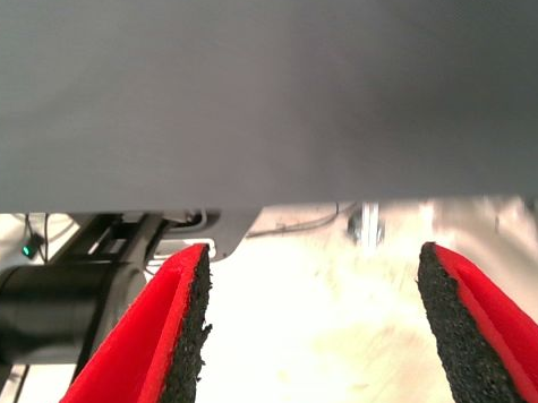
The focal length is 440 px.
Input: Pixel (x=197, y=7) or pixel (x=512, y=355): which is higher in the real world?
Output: Pixel (x=512, y=355)
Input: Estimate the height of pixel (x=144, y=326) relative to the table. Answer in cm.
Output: 14.8 cm
